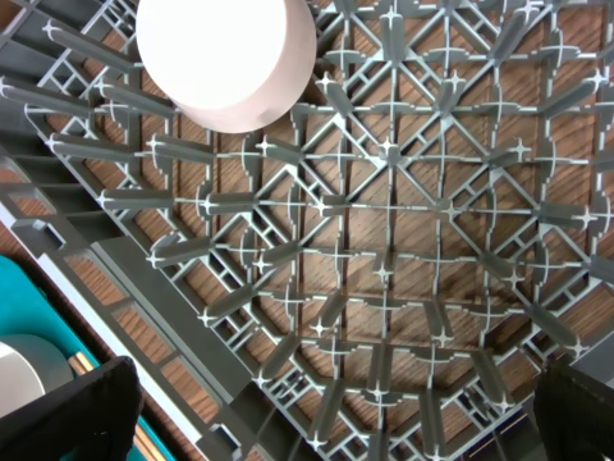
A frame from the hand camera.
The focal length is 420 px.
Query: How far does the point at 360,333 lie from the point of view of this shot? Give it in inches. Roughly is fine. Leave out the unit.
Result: 13
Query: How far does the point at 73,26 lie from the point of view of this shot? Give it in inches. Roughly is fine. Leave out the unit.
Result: 14
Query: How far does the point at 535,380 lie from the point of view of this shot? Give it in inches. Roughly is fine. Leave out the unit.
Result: 12
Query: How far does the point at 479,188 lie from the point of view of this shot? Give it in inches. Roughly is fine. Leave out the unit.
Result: 12
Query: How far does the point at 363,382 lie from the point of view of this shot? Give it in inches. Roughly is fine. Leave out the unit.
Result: 13
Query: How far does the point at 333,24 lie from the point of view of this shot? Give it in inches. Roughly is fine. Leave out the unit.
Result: 12
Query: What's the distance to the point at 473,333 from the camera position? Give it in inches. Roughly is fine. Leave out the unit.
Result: 12
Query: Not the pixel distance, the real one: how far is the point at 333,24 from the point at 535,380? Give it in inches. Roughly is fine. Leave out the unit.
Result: 12
